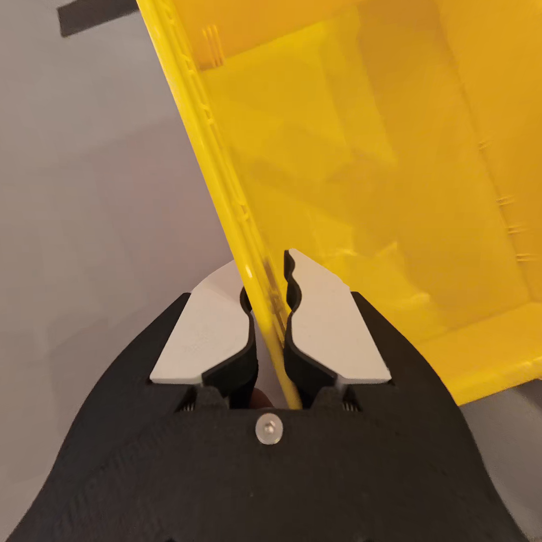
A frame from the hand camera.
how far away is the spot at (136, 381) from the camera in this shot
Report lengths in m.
Estimated at 0.062 m.
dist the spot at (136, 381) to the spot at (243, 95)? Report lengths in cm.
About 19.5 cm, straight-line.
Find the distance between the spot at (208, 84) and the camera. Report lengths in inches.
The camera is 6.7 in from the spot at (208, 84).
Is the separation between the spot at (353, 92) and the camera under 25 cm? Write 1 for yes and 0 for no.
1
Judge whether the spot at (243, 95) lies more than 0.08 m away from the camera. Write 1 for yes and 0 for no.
1
